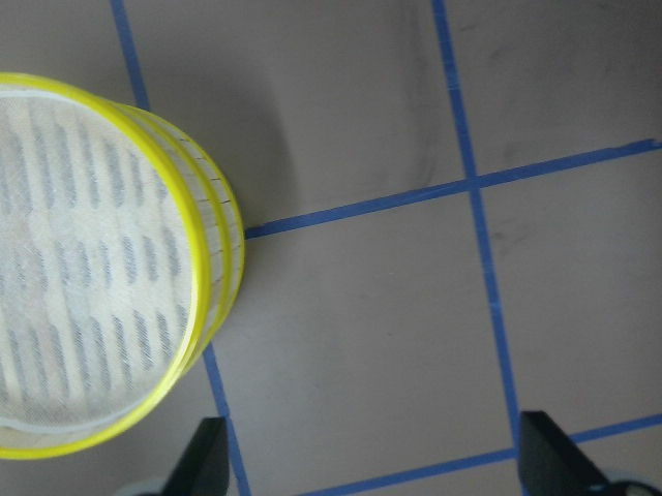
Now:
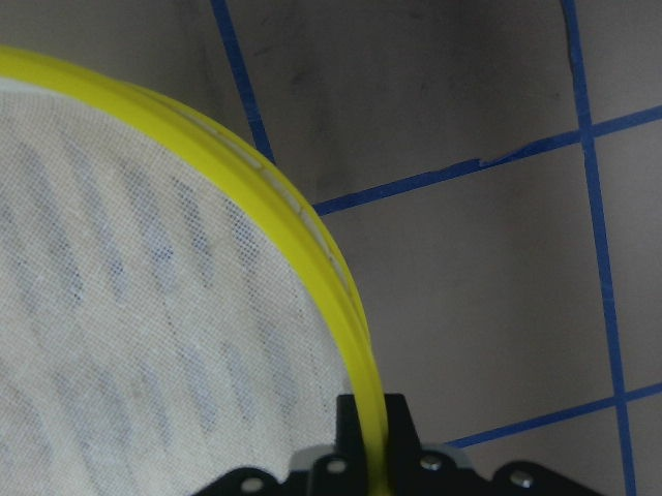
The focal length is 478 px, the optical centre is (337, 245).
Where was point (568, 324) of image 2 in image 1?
out of view
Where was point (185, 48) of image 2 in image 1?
[400, 20]
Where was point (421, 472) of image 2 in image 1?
on the gripper
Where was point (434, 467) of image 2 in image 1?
on the gripper
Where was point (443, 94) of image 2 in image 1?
[624, 77]
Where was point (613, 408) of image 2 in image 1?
out of view
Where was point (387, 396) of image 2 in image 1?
on the gripper
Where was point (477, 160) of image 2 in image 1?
[651, 140]
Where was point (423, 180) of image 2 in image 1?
[600, 155]
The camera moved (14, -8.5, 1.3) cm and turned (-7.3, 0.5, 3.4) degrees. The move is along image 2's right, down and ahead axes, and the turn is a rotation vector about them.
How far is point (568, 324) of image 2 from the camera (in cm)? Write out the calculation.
Match in image 1: out of view, so can't triangulate
Depth ≈ 40.4 cm
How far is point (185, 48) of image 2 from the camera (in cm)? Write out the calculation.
Match in image 1: (400, 20)
Lens distortion: small
With the camera's turn undone = (400, 20) rotated by (7.3, -0.5, -3.4) degrees = (384, -63)
Disparity in x = 384 - 185 = 199 px
Pixels from centre = 384 - 337 = 47 px
Depth = (focal length × move right - pixels from centre × move ahead) / disparity = (478 × 14 - 47 × 1.3) / 199 = (6692 - 61.1) / 199 = 6630.9 / 199 = 33.3 cm
